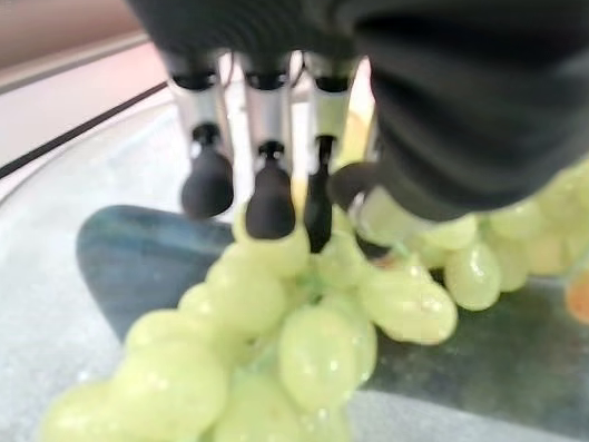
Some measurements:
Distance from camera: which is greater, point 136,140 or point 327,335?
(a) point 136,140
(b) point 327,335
(a) point 136,140
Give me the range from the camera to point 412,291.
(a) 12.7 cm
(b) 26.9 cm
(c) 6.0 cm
(a) 12.7 cm
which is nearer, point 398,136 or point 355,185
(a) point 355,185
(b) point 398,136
(b) point 398,136
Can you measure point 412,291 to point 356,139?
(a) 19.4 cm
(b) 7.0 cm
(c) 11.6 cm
(b) 7.0 cm
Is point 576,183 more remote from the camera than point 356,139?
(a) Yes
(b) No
(b) No
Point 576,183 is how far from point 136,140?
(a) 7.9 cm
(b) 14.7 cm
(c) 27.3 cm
(c) 27.3 cm
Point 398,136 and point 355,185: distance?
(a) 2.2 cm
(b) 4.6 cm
(b) 4.6 cm
